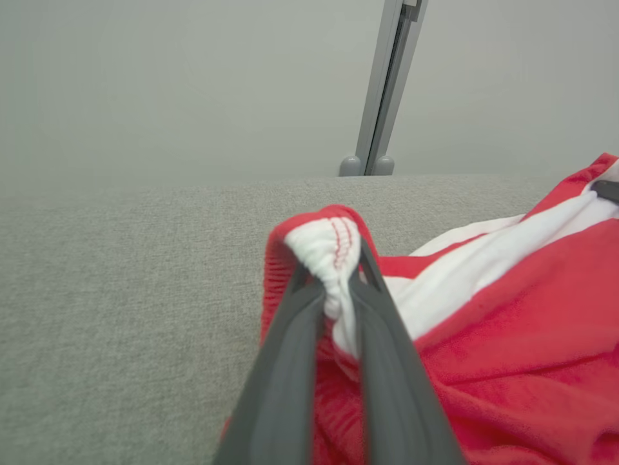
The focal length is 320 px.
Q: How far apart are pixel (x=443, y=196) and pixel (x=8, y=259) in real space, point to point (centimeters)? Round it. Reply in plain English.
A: The 3D distance between pixel (x=443, y=196) and pixel (x=8, y=259) comes to 30 cm.
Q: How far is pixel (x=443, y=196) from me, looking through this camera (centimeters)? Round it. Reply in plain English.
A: The distance between the lens and pixel (x=443, y=196) is 27 cm.
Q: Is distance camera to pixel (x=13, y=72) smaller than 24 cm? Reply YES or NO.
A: NO.
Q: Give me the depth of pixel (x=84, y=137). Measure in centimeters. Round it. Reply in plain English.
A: Along the camera's viewing axis, pixel (x=84, y=137) is 48 cm out.
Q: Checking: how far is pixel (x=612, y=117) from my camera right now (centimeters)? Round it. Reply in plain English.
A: Pixel (x=612, y=117) sits 62 cm from the camera.
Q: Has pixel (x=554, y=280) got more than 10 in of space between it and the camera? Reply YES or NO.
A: NO.
